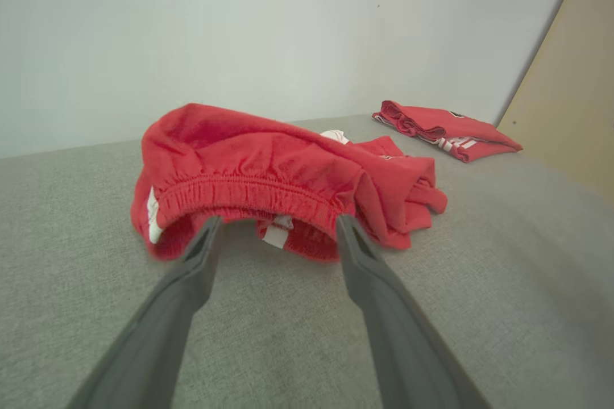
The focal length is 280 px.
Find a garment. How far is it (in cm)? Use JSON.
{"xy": [469, 138], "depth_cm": 40.8}
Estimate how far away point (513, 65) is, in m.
0.999
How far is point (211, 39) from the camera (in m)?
0.477
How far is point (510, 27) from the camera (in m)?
0.872
